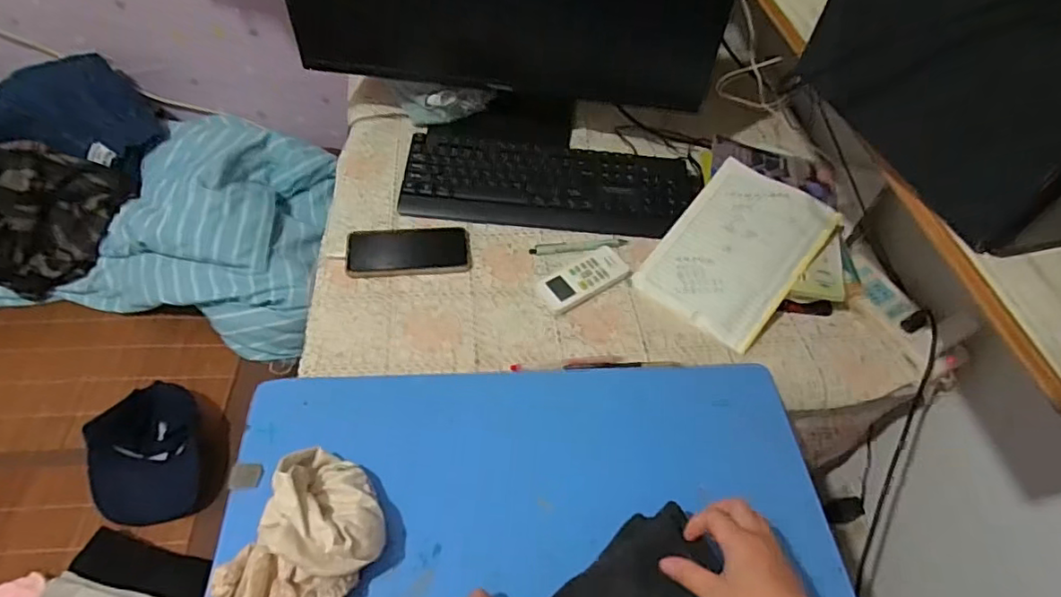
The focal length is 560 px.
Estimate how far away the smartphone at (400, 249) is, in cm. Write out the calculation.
Edges: (345, 255), (470, 249)
Actual size across the line of sight ~ 17.2 cm
Apparent size = sqrt((470 - 345)**2 + (255 - 249)**2) = 125 px
Depth = focal length * actual size / apparent size = 560 * 17.2 / 125 = 77.1 cm
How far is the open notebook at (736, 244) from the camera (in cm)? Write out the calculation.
Edges: (787, 184), (684, 321)
Actual size across the line of sight ~ 23.9 cm
Apparent size = sqrt((787 - 684)**2 + (321 - 184)**2) = 171 px
Depth = focal length * actual size / apparent size = 560 * 23.9 / 171 = 78.3 cm
